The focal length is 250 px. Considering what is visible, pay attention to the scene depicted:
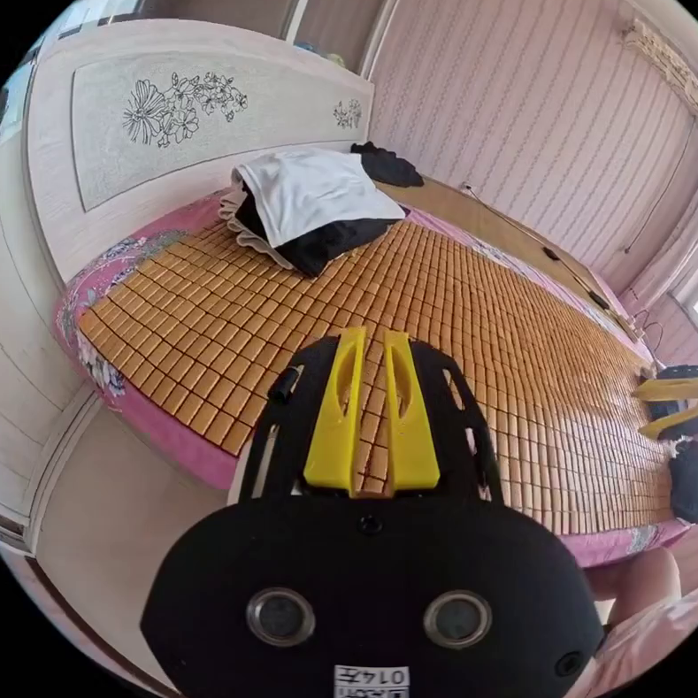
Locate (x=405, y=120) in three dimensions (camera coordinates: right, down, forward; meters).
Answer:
(0.361, -1.646, 1.293)

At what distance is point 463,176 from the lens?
1.46 meters

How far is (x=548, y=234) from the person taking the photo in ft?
4.81

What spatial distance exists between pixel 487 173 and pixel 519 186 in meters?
0.27

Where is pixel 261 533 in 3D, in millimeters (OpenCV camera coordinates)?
(-22, 43, 48)

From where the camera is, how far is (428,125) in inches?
49.82

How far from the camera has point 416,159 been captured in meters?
1.49

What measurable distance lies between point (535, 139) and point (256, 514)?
2.20m

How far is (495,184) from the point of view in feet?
4.57

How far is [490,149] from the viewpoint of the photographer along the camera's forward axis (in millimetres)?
1219

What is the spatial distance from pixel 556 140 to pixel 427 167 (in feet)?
3.36

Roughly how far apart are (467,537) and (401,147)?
2.13 metres

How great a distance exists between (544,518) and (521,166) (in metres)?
2.07

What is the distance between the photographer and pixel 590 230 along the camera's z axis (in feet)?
4.09

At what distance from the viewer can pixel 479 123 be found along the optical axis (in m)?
1.12

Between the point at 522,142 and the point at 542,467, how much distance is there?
2001 millimetres

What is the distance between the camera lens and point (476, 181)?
144.2 centimetres

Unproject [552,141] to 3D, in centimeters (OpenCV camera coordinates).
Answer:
(138.7, -144.5, 95.0)
